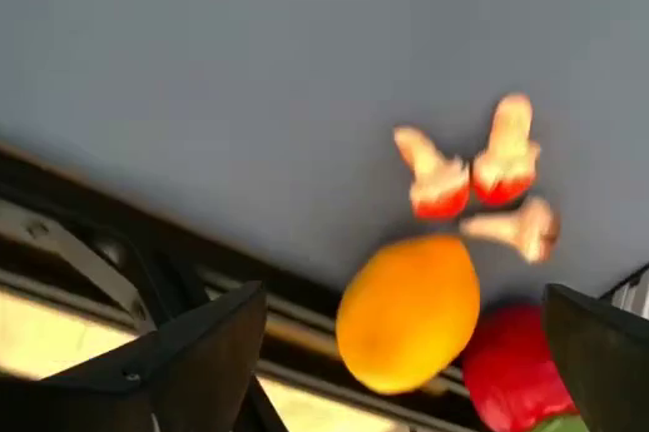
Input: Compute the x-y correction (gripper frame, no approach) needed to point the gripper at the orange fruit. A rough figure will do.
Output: 0in right / 1in down
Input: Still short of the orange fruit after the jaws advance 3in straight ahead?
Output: Nope
